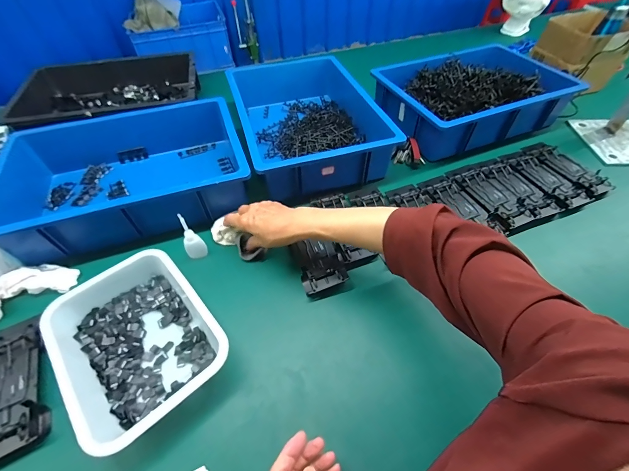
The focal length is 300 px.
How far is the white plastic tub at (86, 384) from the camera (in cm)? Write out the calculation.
Endpoints: (64, 406), (206, 305)
Actual span ≈ 25.6 cm
Apparent span = √((206 - 64)² + (406 - 305)²) = 174 px
Depth = focal length × actual span / apparent span = 300 × 25.6 / 174 = 44.1 cm
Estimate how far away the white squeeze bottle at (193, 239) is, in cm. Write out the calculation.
Endpoints: (177, 213), (201, 258)
Actual span ≈ 8.9 cm
Apparent span = √((201 - 177)² + (258 - 213)²) = 51 px
Depth = focal length × actual span / apparent span = 300 × 8.9 / 51 = 52.4 cm
